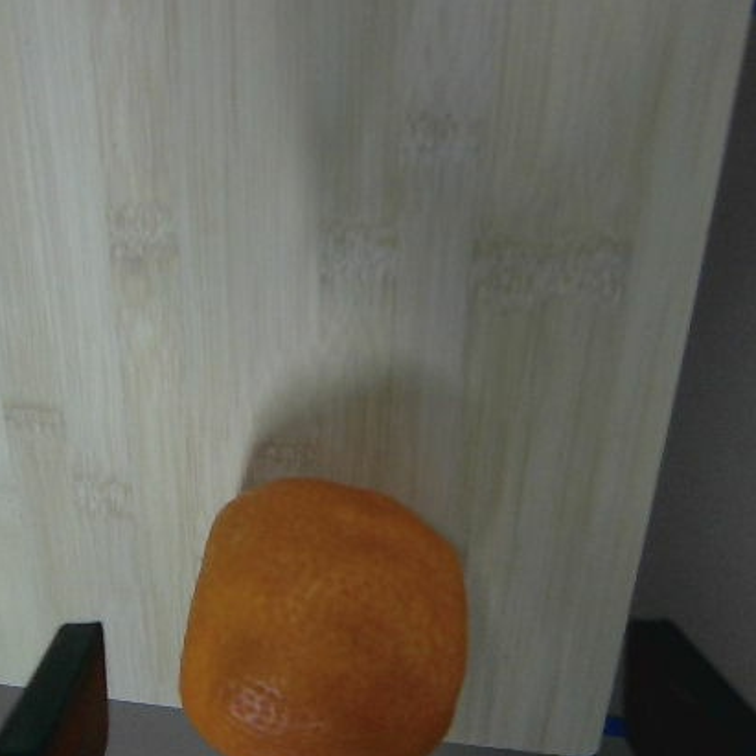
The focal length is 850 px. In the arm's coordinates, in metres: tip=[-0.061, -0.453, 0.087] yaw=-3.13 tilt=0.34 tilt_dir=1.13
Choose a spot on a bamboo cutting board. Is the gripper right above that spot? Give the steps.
Bamboo cutting board: pixel (199, 195)
Spot straight below the gripper: (382, 423)
Offset right in the image ≈ -0.047 m
Offset up in the image ≈ 0.065 m
Image right, in the arm's axes = (cos(yaw), sin(yaw)) = (cos(-3.13), sin(-3.13)) = (-1.000, -0.012)
Image up, in the arm's axes = (-sin(yaw), cos(yaw)) = (0.012, -1.000)
Move = offset right × image right + offset up × image up = -0.047 × (-1.000, -0.012) + 0.065 × (0.012, -1.000) = (0.048, -0.064) m
Target = tip + move = (-0.061, -0.453) + (0.048, -0.064) = (-0.013, -0.517) m
Length of the move = √(0.048² + (-0.064)²) = 0.080 m
Lined up (within 0.02 m)? 0.080 ≥ 0.02, so no
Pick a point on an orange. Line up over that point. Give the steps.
Orange: pixel (326, 652)
Spot straight below the gripper: (382, 423)
Offset right in the image ≈ -0.008 m
Offset up in the image ≈ -0.027 m
Image right, in the arm's axes = (cos(yaw), sin(yaw)) = (cos(-3.13), sin(-3.13)) = (-1.000, -0.012)
Image up, in the arm's axes = (-sin(yaw), cos(yaw)) = (0.012, -1.000)
Move = offset right × image right + offset up × image up = -0.008 × (-1.000, -0.012) + (-0.027) × (0.012, -1.000) = (0.008, 0.027) m
Target = tip + move = (-0.061, -0.453) + (0.008, 0.027) = (-0.053, -0.426) m
Length of the move = √(0.008² + 0.027²) = 0.028 m
Lined up before moving (within 0.02 m)? 0.028 ≥ 0.02, so no
